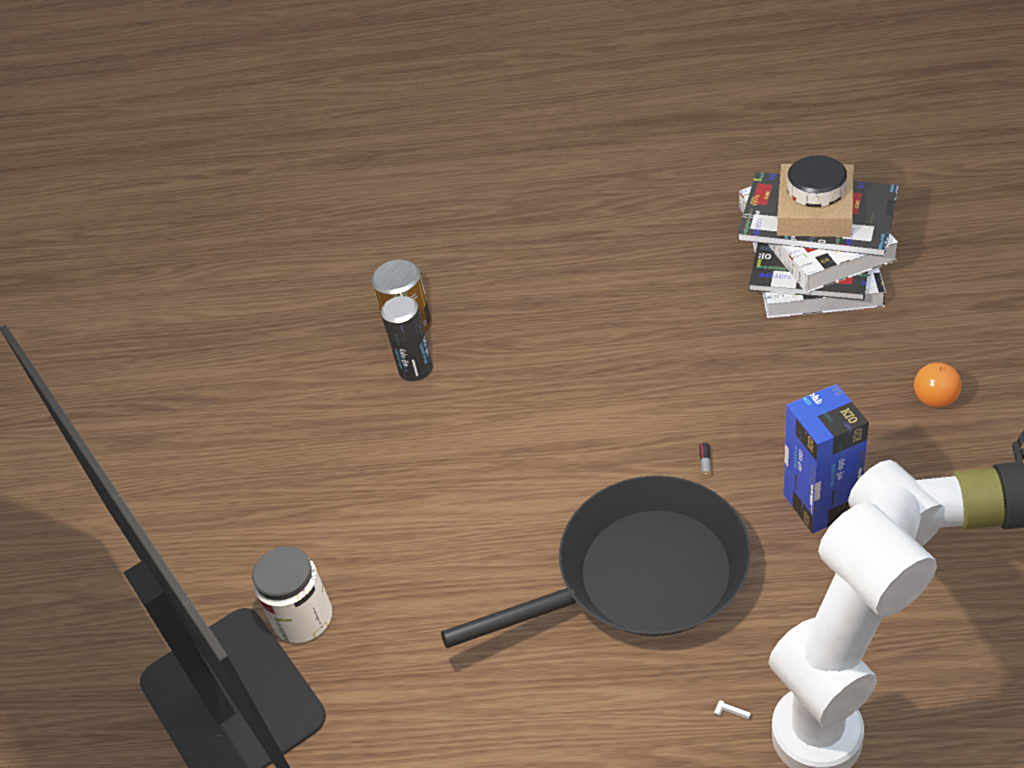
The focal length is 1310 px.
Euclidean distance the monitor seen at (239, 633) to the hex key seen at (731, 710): 63 centimetres
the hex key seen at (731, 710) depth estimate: 153 centimetres
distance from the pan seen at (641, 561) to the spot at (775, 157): 84 centimetres
